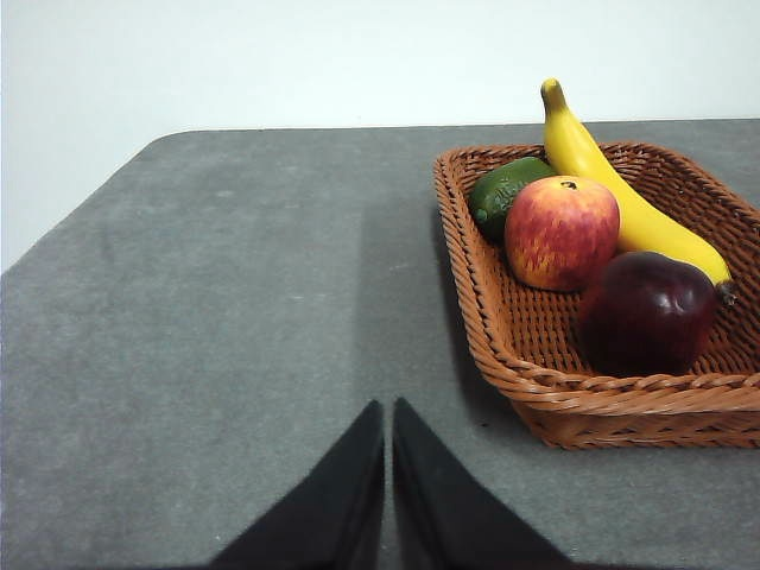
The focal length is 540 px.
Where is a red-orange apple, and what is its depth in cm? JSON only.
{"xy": [563, 219], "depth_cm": 31.9}
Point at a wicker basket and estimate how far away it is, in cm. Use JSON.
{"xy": [520, 337], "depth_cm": 31.6}
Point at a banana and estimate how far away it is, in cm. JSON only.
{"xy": [647, 230], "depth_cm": 34.6}
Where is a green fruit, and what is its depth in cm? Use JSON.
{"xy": [494, 190], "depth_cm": 38.8}
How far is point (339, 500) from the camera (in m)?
0.081
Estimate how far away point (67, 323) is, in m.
0.349
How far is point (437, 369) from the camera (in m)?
0.308
